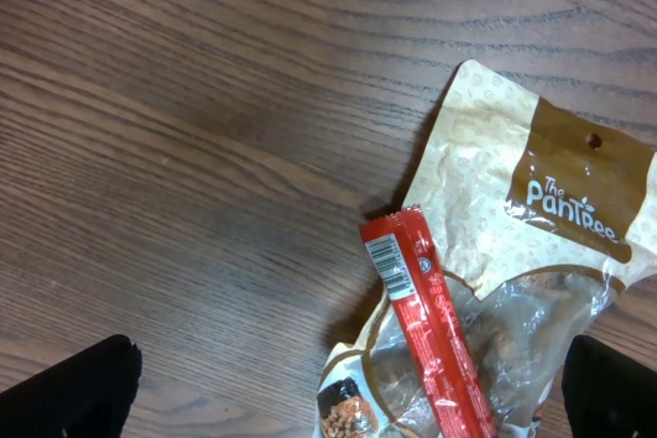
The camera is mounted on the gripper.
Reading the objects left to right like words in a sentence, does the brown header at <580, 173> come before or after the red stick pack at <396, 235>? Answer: After.
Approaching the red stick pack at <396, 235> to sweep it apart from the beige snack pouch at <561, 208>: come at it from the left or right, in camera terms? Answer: Right.
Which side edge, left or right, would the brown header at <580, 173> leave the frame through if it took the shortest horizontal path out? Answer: Right.
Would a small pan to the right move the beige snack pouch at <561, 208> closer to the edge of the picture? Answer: No.
